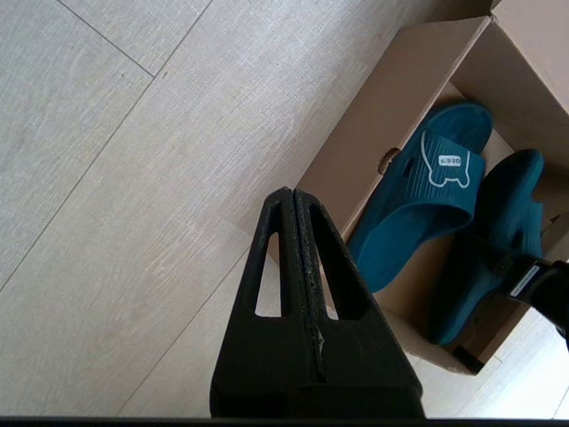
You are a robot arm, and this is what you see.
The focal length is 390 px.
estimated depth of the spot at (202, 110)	37.8 centimeters
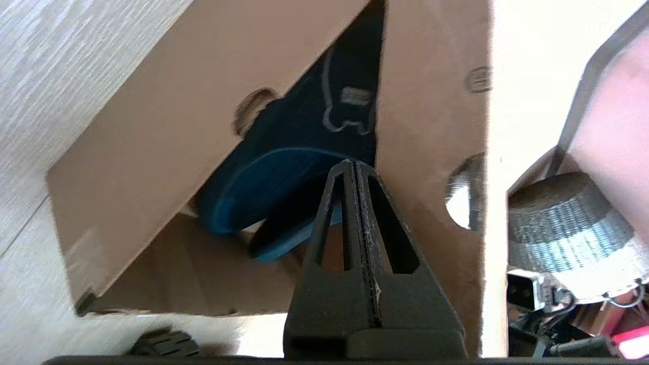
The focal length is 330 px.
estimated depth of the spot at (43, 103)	19.9 centimeters
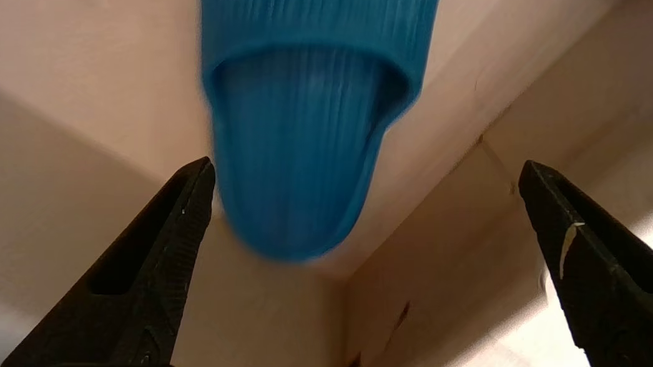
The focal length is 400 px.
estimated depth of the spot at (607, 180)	13.1 centimeters
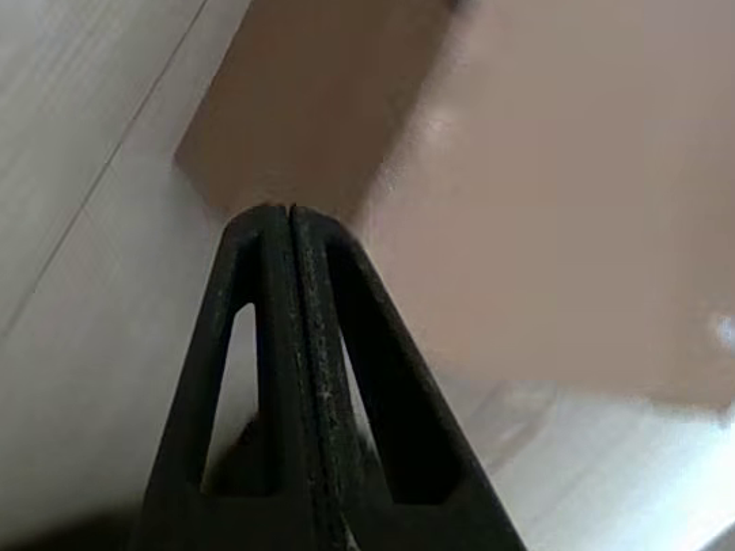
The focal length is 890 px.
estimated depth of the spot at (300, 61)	39.3 centimeters
